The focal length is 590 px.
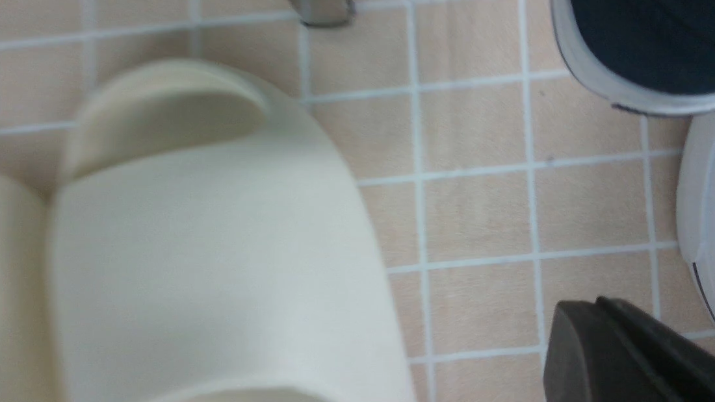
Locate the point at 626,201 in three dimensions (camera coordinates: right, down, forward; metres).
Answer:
(0.119, 0.000, 0.259)

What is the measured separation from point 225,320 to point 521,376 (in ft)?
0.460

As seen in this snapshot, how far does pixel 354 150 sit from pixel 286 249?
78mm

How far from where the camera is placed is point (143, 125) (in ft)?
0.857

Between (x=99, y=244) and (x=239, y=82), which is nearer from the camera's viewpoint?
(x=99, y=244)

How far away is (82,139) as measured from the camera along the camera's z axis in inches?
10.48

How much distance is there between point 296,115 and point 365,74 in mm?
41

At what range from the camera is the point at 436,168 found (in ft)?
0.874

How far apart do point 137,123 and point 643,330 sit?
0.737 ft

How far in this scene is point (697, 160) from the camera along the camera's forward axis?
25.7 centimetres

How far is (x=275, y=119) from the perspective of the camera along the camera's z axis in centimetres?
24.6

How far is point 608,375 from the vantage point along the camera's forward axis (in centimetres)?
9.1

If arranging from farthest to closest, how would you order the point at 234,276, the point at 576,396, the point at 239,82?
1. the point at 239,82
2. the point at 234,276
3. the point at 576,396

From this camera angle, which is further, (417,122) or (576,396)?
(417,122)

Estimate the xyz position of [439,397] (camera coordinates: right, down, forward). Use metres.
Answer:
(0.036, 0.088, 0.262)

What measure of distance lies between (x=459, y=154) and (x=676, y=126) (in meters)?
0.095

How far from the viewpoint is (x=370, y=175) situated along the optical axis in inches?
10.56

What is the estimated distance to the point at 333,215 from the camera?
0.226 metres

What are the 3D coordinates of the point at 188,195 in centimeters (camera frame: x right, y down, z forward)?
(-6.2, -0.2, 21.7)

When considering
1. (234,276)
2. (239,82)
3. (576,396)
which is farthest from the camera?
(239,82)

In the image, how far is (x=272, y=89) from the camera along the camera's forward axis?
268 millimetres
